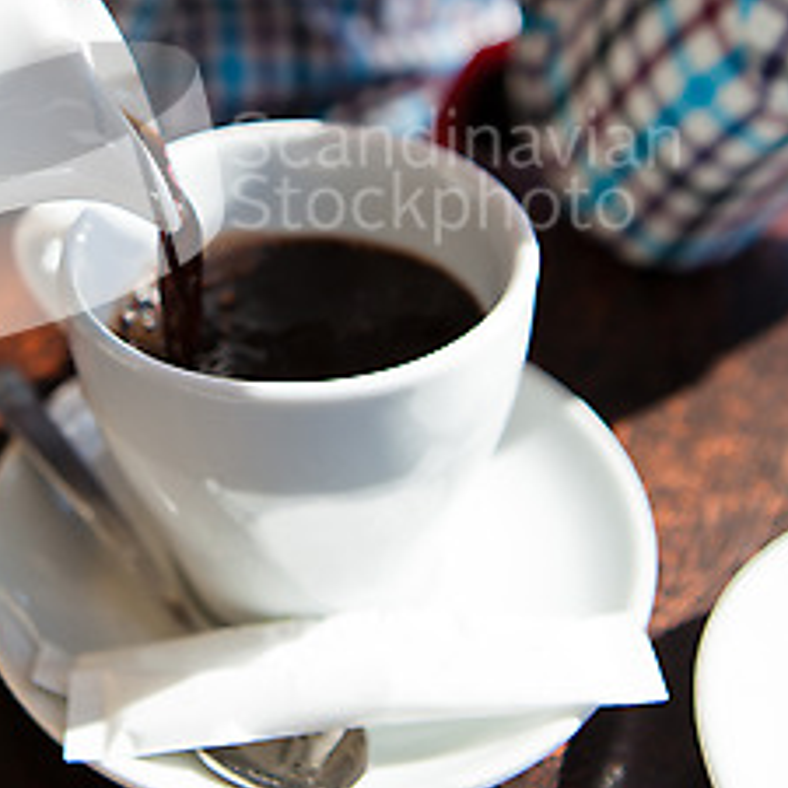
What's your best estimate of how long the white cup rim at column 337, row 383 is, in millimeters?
I'd say 90 mm.
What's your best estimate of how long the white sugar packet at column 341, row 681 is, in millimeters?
I'd say 114 mm.
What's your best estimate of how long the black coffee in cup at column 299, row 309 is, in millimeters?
I'd say 75 mm.
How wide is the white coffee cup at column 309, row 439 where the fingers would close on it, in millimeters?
Best guess: 87 mm.
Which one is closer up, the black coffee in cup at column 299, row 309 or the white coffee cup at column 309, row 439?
Closer: the white coffee cup
